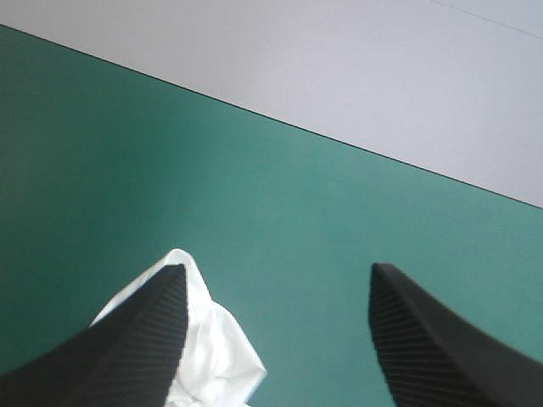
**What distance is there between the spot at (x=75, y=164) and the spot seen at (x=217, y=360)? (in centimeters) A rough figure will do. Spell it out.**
Twenty-three centimetres

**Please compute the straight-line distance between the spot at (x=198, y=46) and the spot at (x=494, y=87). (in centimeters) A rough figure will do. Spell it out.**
Forty centimetres

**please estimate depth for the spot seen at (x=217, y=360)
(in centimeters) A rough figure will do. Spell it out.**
Thirty-five centimetres

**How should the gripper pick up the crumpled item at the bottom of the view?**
It should pinch a raised fold gently and lift slowly to avoid tearing the item.

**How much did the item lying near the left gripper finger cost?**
The price of the item cannot be determined from the photo.

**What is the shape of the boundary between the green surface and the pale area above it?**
A straight, slanted line

